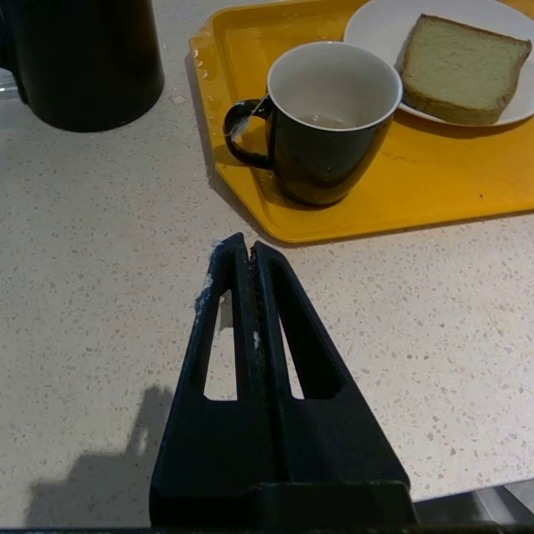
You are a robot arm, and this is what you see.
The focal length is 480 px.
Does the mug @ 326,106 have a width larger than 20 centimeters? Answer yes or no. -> no
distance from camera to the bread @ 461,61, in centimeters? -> 44.7
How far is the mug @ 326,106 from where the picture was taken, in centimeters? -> 38.2
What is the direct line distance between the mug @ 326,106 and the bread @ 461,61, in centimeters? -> 17.0
